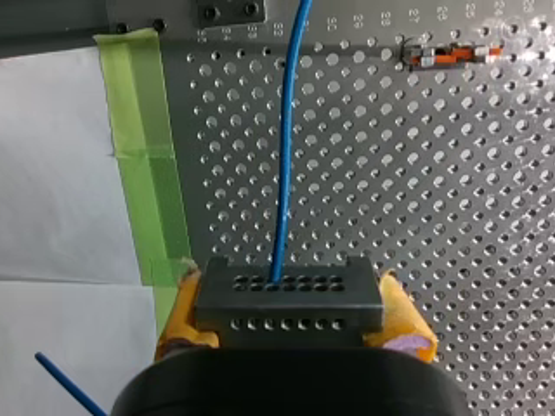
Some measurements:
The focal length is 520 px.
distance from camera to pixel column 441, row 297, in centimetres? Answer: about 45.1 centimetres
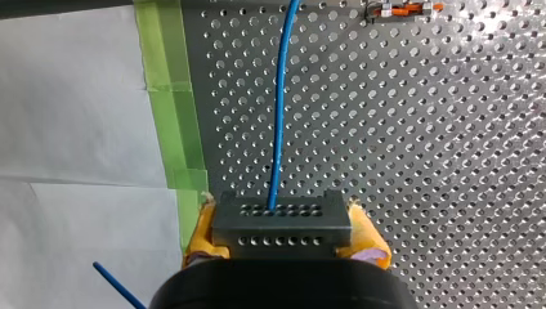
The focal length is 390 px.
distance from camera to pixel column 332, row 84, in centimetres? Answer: about 40.9 centimetres
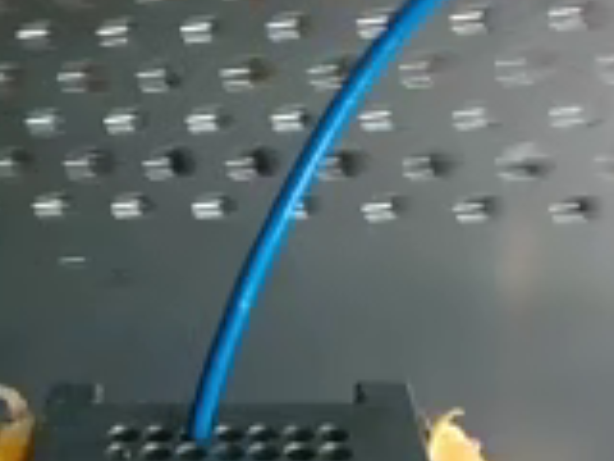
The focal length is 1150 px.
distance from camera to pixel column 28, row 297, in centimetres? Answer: about 27.8 centimetres
